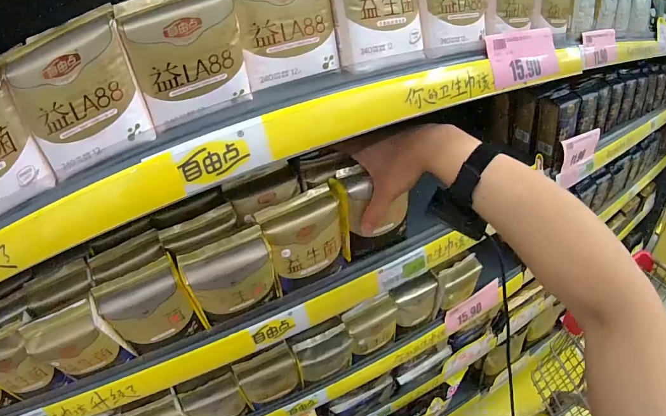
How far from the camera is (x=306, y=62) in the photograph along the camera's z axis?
335 mm

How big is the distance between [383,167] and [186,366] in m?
0.327

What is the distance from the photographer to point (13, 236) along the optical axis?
0.233 metres

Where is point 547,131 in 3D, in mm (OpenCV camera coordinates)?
(388, -143, 614)

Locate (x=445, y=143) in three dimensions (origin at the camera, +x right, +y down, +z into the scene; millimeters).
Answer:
(115, -66, 380)

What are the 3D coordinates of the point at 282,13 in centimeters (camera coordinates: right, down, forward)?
(-3.7, -16.6, 29.9)

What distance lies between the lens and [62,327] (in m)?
0.298

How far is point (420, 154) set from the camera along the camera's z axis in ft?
1.298

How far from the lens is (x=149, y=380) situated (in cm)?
39.5

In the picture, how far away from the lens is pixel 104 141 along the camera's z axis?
0.262 meters

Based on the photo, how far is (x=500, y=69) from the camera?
1.316ft

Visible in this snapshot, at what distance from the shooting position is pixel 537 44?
41.9cm

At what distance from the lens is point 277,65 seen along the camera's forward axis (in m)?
0.328
